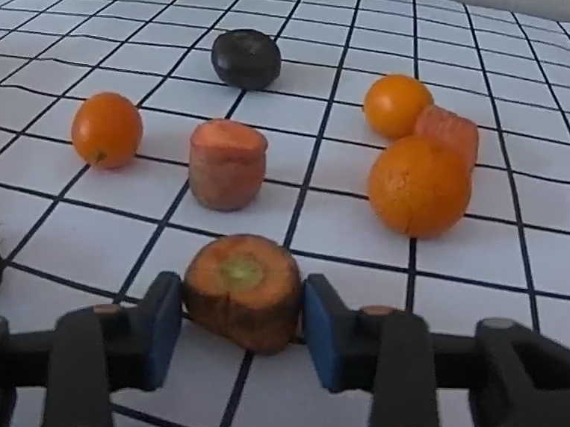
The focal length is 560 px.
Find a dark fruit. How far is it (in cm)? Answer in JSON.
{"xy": [246, 59], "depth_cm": 29.4}
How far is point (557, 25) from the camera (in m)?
0.435
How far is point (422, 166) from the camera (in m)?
0.194
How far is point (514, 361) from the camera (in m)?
0.075
